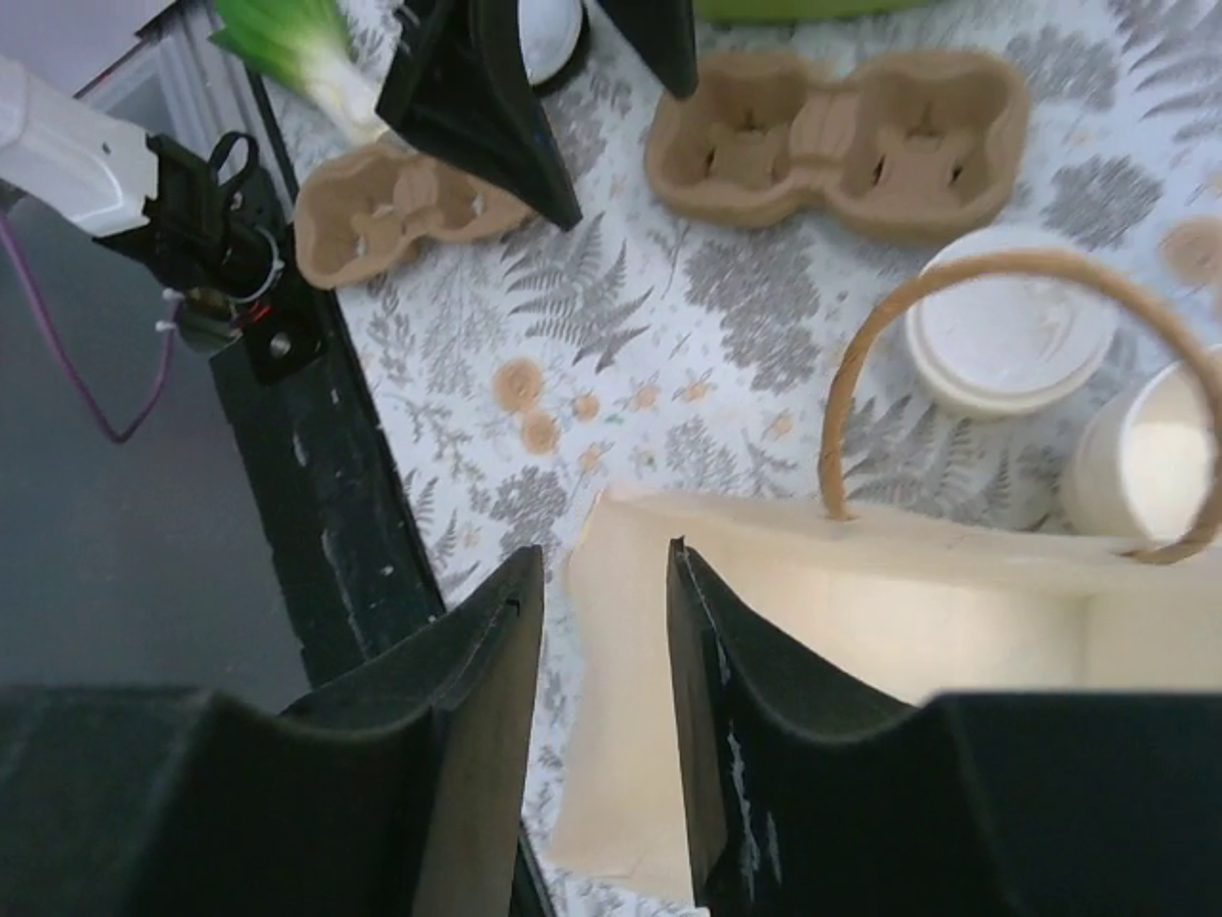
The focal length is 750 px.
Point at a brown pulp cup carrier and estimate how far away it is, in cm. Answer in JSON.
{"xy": [905, 144], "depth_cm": 45.7}
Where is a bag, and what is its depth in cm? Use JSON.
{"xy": [923, 606], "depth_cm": 43.6}
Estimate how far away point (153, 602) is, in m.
0.633
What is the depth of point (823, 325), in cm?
48.4
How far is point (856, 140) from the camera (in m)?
0.435
